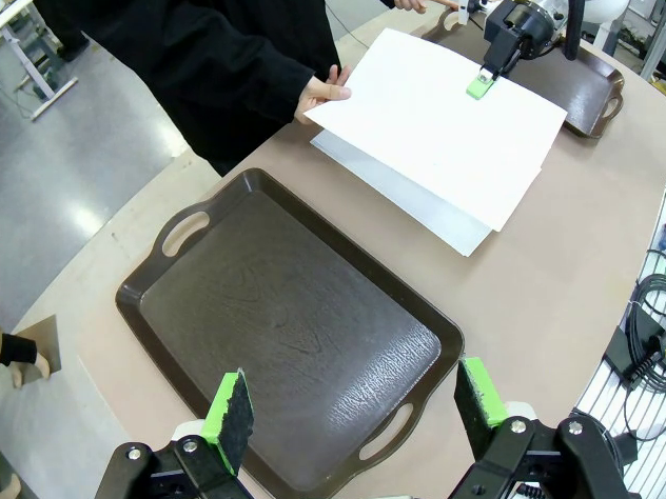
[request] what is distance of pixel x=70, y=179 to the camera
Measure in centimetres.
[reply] 184.9 cm
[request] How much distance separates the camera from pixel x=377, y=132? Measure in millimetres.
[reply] 501 mm
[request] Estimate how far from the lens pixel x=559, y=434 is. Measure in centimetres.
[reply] 8.1 cm
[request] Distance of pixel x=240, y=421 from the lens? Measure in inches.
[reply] 4.5 in
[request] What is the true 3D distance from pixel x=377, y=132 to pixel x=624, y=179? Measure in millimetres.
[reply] 445 mm
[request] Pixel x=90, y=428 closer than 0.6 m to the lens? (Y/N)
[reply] N
